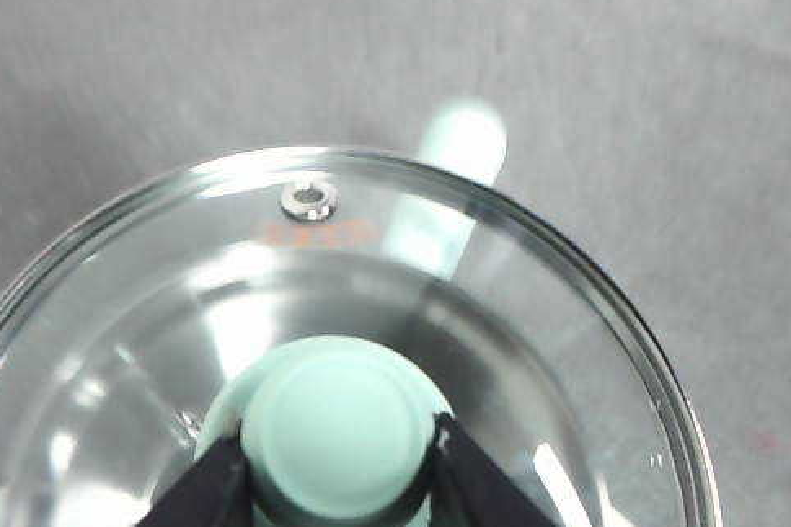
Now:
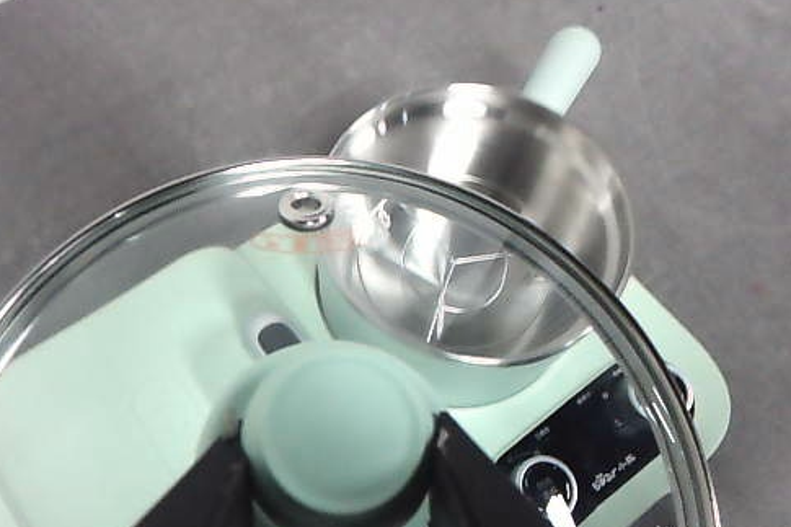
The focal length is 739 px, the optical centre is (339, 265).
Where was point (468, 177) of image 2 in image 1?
hidden
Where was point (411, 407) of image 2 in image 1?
moved
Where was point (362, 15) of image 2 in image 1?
[173, 87]
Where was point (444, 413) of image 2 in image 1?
on the gripper
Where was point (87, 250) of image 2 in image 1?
moved
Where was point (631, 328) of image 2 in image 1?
moved
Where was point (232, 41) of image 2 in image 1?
out of view
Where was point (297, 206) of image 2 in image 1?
moved
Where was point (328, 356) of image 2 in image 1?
moved
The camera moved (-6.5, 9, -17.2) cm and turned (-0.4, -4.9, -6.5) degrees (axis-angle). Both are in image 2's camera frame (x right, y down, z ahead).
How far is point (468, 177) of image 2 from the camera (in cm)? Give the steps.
Same point in image 1: hidden, so can't triangulate
Estimated depth ≈ 40.3 cm
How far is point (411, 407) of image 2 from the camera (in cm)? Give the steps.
Same point in image 1: it moved, so can't triangulate
Estimated depth ≈ 10.9 cm
